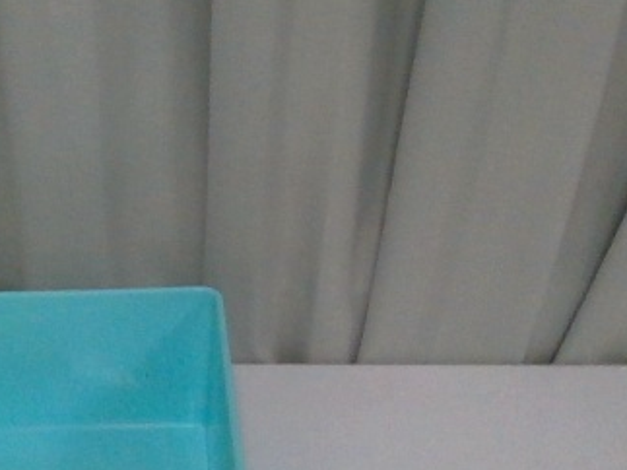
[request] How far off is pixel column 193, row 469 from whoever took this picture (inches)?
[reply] 18.2 inches
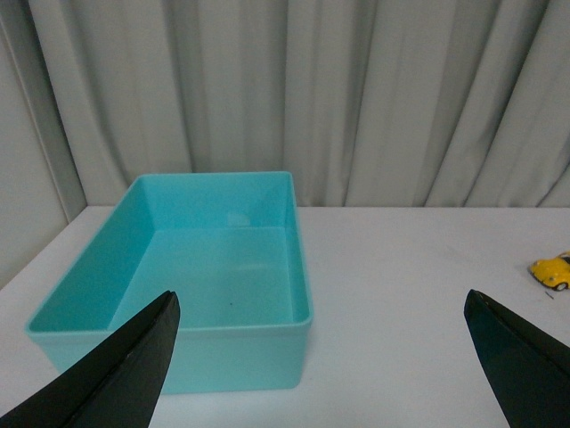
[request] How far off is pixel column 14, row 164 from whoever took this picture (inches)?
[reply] 19.7 inches
